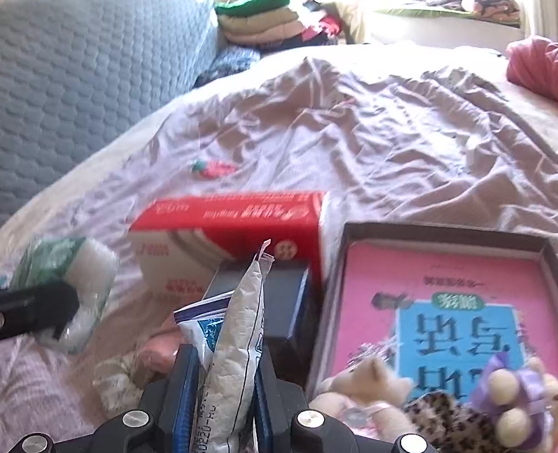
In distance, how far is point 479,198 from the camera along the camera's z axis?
34.7 centimetres

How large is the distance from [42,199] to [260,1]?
163.3 centimetres

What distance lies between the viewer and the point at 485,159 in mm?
420

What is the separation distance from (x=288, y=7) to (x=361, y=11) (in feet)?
2.864

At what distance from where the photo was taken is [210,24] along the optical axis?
151.8 centimetres

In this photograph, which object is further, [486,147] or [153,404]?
[486,147]

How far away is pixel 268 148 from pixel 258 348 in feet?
1.654

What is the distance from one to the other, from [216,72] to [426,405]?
4.677 feet

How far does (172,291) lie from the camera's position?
308mm

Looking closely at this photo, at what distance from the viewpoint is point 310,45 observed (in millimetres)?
1713

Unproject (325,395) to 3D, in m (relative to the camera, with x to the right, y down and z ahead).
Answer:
(0.028, 0.092, 0.168)

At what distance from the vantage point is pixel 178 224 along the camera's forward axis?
278 millimetres

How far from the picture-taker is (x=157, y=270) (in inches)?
11.76

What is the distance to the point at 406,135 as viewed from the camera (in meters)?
0.540

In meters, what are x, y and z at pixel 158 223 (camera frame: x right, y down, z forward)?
(-0.106, -0.004, 0.286)

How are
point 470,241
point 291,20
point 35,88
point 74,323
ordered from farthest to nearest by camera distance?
1. point 291,20
2. point 35,88
3. point 470,241
4. point 74,323

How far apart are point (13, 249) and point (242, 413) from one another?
0.555m

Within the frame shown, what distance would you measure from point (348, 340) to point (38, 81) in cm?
88.4

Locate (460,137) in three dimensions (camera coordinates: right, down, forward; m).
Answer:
(0.325, -0.164, 0.521)

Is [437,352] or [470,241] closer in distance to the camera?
[437,352]

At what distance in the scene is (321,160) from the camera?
507 mm

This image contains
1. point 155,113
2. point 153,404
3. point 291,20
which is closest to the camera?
point 153,404

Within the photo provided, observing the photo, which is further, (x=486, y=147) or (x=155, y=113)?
(x=155, y=113)
